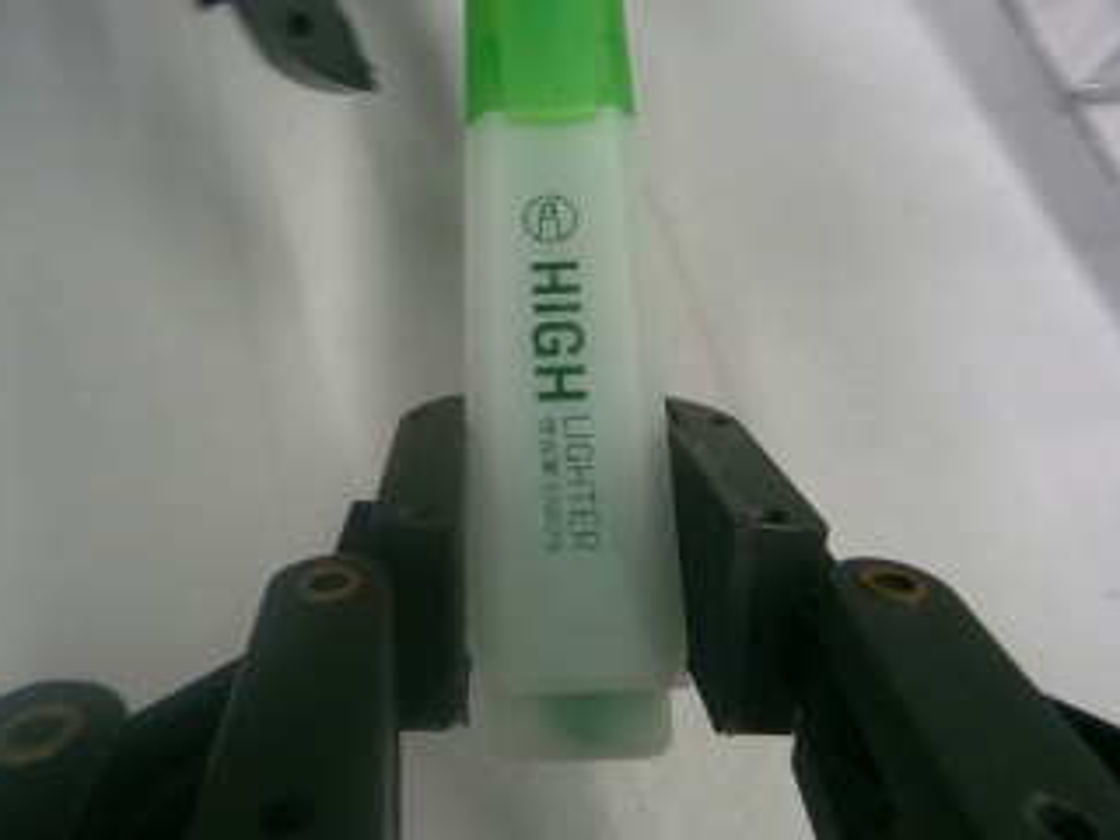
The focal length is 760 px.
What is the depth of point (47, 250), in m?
0.16
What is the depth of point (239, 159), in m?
0.17
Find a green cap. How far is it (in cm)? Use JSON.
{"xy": [544, 43], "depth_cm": 8.8}
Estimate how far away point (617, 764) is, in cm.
13.1
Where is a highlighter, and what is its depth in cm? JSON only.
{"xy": [572, 530], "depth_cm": 8.3}
